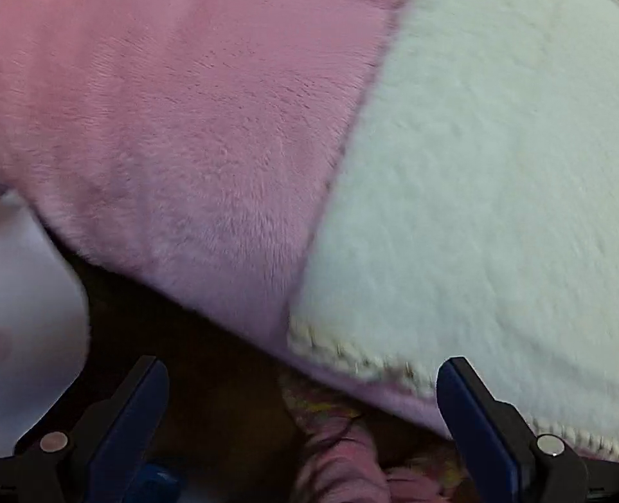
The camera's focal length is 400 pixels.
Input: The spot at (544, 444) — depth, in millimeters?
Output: 68 mm from the camera.
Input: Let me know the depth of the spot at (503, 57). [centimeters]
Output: Approximately 10.4 cm.
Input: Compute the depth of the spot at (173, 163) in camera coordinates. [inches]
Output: 4.4 in from the camera.
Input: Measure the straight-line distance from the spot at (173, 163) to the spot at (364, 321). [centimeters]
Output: My estimate is 7.4 cm.
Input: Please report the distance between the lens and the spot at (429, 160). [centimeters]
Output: The spot at (429, 160) sits about 10.7 cm away.
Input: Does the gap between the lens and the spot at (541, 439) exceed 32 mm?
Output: yes
